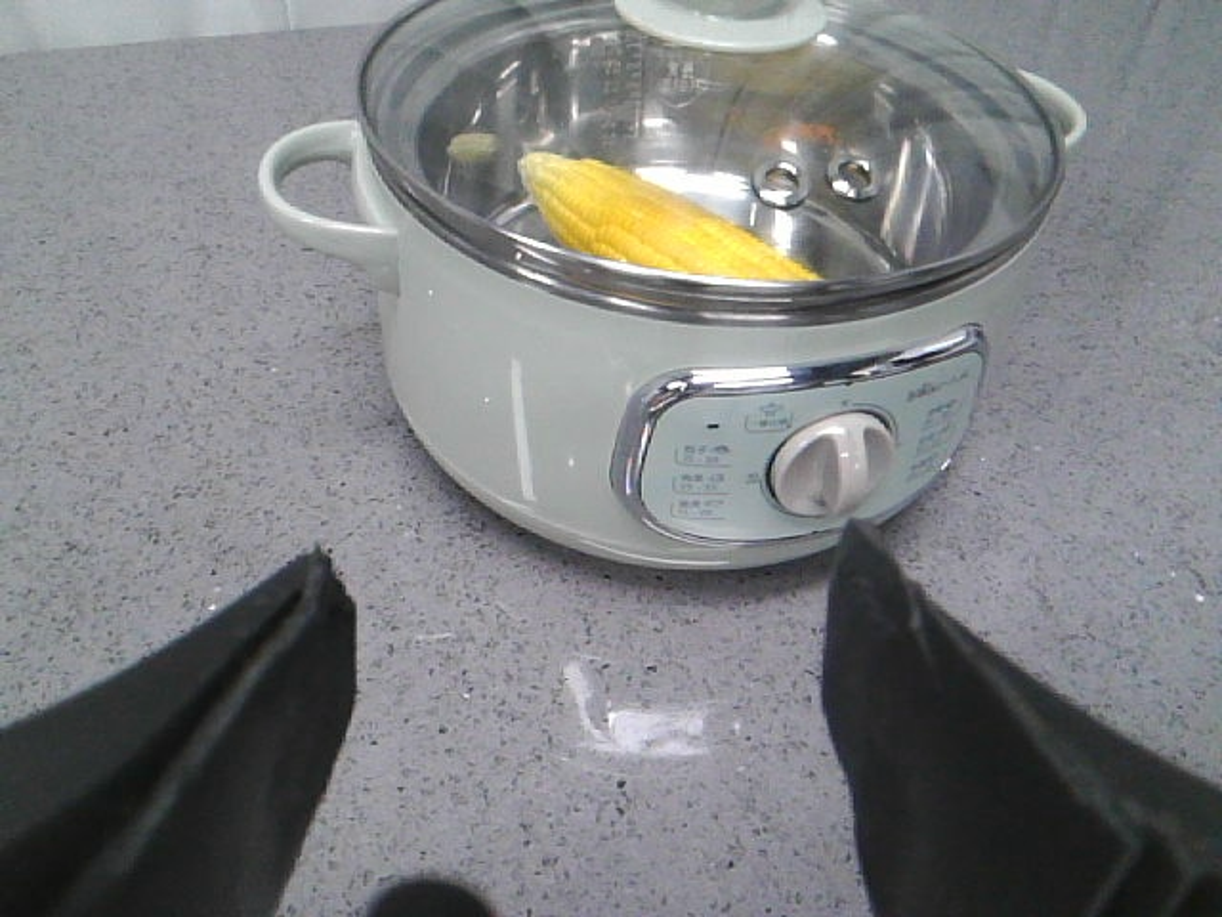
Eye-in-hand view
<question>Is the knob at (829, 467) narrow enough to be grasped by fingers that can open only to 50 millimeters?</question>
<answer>Yes</answer>
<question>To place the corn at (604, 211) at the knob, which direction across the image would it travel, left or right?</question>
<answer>Right</answer>
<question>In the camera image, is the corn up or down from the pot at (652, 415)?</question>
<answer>Up</answer>
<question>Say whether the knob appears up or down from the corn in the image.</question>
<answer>Down</answer>
